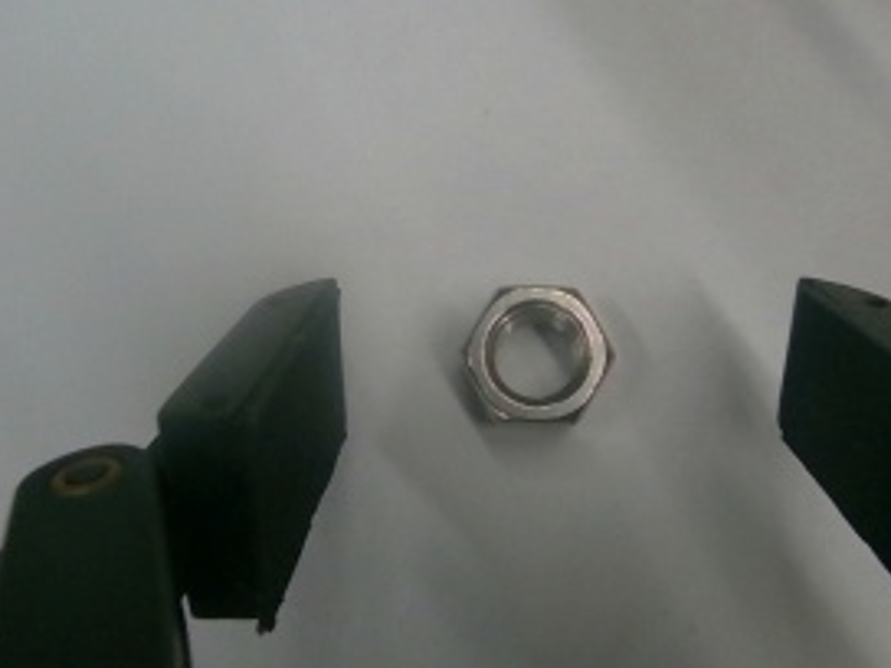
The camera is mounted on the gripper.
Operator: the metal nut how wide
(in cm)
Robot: 2.2
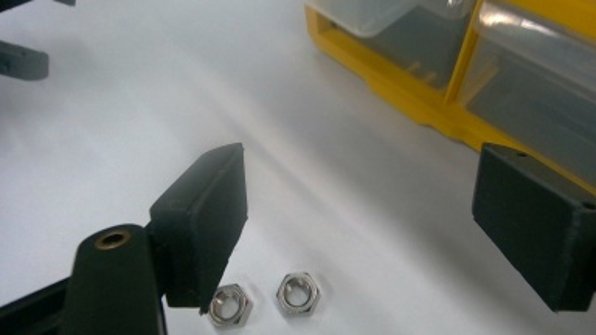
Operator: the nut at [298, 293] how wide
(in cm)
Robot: 2.3
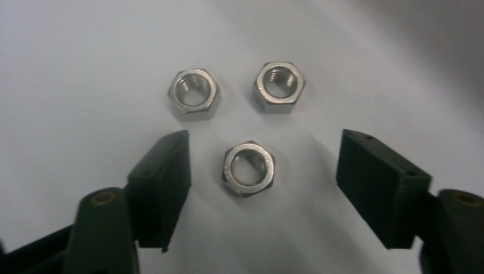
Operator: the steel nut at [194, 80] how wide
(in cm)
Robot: 2.1
